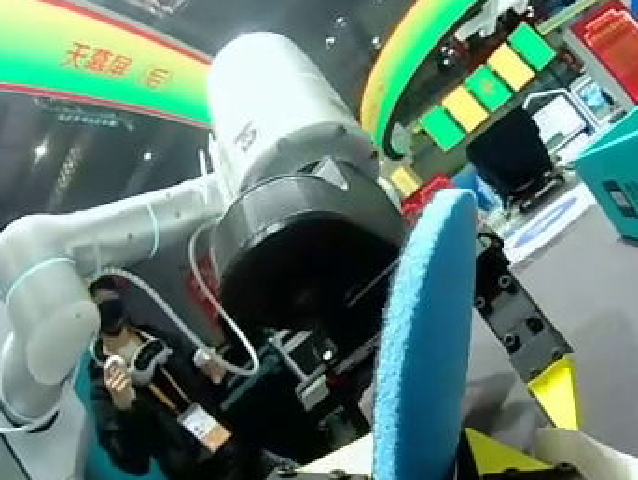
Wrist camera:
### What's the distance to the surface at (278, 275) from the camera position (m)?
0.160 metres

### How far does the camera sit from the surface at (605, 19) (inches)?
197.1 inches

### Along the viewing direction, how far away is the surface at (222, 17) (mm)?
5476 millimetres

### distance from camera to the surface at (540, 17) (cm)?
637.6 centimetres

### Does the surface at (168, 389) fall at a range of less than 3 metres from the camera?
yes

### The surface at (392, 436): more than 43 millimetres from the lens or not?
yes

